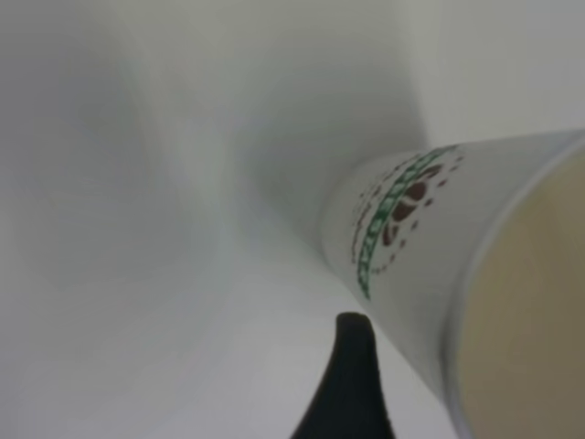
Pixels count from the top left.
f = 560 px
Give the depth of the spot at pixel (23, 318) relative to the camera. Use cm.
Approximately 21.9 cm.
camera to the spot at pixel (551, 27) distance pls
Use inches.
Approximately 10.5 in.
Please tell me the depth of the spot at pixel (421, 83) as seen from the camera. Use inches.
Approximately 9.9 in.
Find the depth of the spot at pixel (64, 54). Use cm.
Approximately 20.7 cm.
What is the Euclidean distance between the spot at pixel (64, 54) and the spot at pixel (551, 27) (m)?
Approximately 0.215 m.
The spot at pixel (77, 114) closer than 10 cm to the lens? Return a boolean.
False
